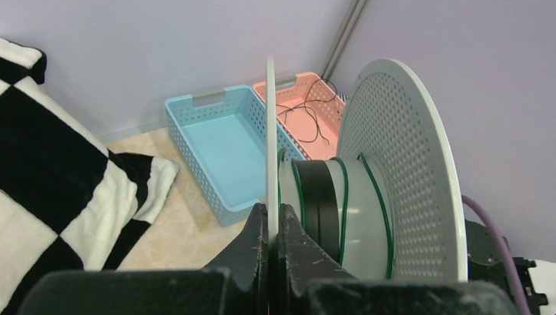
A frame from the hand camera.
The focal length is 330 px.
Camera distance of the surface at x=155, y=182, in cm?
64.3 cm.
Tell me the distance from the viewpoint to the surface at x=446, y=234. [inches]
4.6 in.
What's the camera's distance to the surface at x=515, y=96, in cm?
71.0 cm.
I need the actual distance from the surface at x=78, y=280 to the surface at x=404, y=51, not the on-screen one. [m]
0.950 m.
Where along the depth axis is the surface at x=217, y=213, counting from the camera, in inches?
24.4 in.
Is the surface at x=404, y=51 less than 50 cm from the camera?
No.
